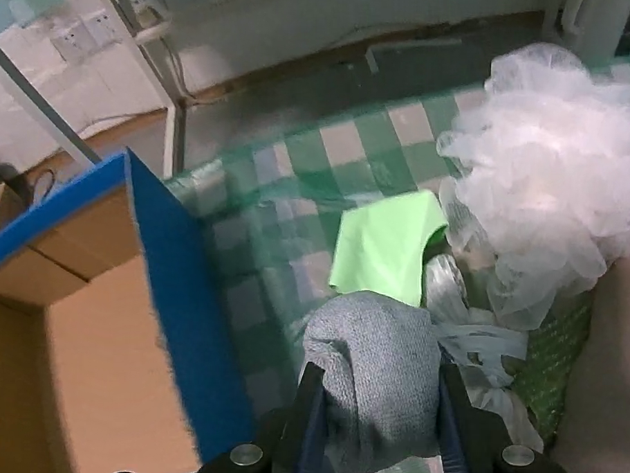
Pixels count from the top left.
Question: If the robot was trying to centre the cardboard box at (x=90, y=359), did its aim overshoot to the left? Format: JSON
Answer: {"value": "no"}

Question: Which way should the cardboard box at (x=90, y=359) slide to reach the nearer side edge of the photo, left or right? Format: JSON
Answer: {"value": "left"}

